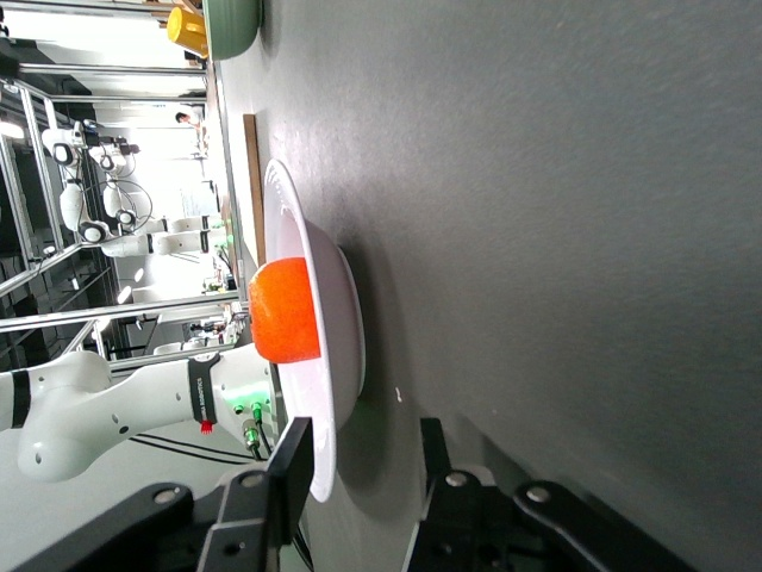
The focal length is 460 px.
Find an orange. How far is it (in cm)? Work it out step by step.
Pixel: (287, 312)
Endpoints: (275, 260), (289, 362)
Size in the image = √((289 − 275)² + (362 − 260)²) = 103 px
Actual size ≈ 6.1 cm
Depth = focal length × actual size / size in the image = 460 × 6.1 / 103 = 27.2 cm
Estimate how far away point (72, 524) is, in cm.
81.0
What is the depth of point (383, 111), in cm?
19.8
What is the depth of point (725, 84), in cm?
6.8
